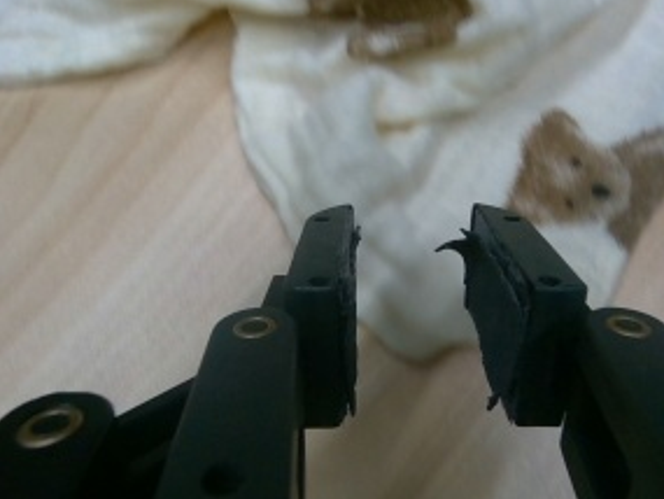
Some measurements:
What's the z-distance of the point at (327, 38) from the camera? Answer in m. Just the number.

0.150

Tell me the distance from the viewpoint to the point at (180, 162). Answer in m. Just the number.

0.144

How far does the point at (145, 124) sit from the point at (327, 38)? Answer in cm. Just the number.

5.8

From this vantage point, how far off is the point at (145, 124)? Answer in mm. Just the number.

149

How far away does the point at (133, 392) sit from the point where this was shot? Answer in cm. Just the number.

12.4

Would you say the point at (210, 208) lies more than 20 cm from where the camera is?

no

